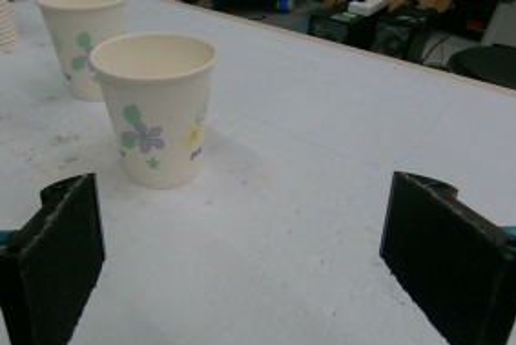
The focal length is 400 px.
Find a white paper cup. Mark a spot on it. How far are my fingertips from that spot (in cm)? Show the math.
Where the fingertips would meet: pixel (242, 241), depth ≈ 11.2 cm
White paper cup: pixel (150, 66), depth ≈ 26.0 cm
Ahead = object depth − fingertip depth = 26.0 − 11.2 = 14.8 cm
Right of the fingertips ≈ -4.9 cm
Down from the fingertips ≈ -10.6 cm
Total distance = √(ahead² + right² + down²) = √(14.8² + (-4.9)² + (-10.6)²) = 18.9 cm
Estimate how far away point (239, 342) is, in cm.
18.2
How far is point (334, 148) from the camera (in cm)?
30.2
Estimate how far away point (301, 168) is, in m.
0.282
